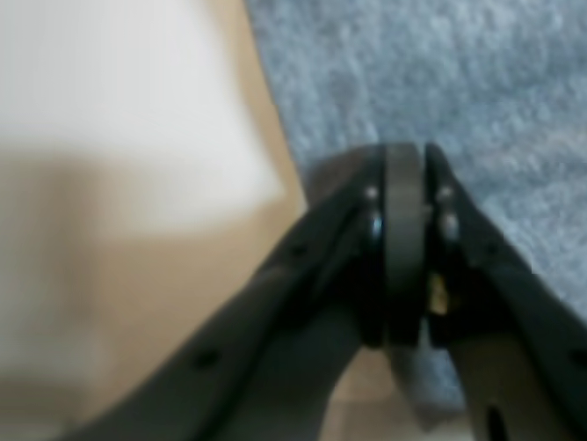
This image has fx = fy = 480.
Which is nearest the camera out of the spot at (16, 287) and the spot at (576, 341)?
the spot at (576, 341)
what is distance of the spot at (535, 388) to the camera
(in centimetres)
about 6 cm
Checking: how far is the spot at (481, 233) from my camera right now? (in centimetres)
about 8 cm
